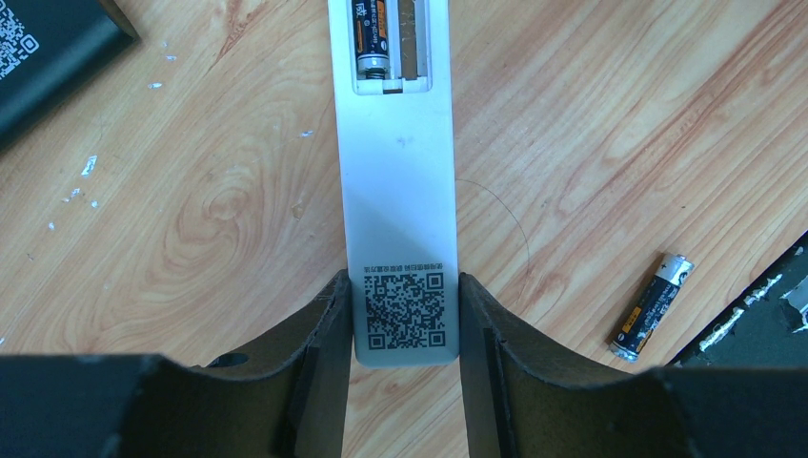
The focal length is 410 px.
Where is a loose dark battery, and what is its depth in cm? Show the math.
Position in the image: (652, 305)
Endpoints: (620, 357), (682, 256)
Size in pixels = √((682 - 620)² + (357 - 256)²) = 119 px
Actual size ≈ 4.2 cm
Distance from the camera = focal length · actual size / size in pixels = 410 · 4.2 / 119 = 14.5 cm
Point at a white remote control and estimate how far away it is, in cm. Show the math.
Position in the image: (400, 191)
Endpoints: (342, 185), (455, 180)
Size in pixels = √((455 - 342)² + (185 - 180)²) = 113 px
Actual size ≈ 3.5 cm
Distance from the camera = focal length · actual size / size in pixels = 410 · 3.5 / 113 = 12.7 cm
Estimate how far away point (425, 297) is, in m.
0.132
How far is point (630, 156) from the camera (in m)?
0.147
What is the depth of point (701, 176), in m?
0.148
